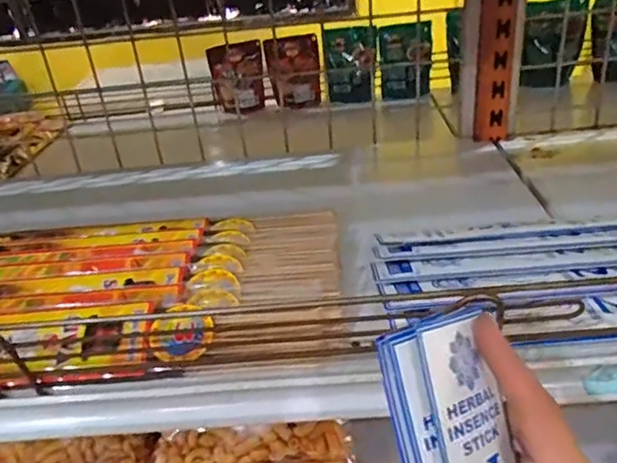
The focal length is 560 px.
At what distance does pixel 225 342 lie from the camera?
1.095ft

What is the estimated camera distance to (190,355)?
13.14 inches

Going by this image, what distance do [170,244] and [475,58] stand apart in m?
0.378

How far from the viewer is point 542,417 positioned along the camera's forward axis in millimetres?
219

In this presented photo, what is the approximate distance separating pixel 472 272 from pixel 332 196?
18.7 cm

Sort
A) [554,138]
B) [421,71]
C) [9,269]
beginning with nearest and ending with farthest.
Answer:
[9,269]
[554,138]
[421,71]

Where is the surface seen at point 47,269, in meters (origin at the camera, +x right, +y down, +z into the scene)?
(-0.193, 0.028, 0.414)

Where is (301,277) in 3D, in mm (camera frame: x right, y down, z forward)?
(-5, 31, 377)

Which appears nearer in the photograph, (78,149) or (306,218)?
(306,218)

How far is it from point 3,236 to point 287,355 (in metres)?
0.296

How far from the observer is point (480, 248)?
0.390 metres

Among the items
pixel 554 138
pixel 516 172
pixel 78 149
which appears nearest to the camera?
pixel 516 172

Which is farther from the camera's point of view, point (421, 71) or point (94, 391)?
point (421, 71)

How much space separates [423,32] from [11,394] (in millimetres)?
807

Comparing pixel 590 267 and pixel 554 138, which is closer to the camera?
pixel 590 267

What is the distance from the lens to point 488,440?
0.236 m

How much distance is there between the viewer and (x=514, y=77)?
0.588 metres

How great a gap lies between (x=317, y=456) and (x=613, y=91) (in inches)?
31.11

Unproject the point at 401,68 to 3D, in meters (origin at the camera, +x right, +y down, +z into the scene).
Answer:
(0.156, -0.273, 0.948)

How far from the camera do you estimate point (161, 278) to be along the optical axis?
386 mm

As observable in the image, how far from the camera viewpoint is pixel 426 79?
0.959 m

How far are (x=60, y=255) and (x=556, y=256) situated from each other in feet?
1.183

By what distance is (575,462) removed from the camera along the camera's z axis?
21.0 centimetres
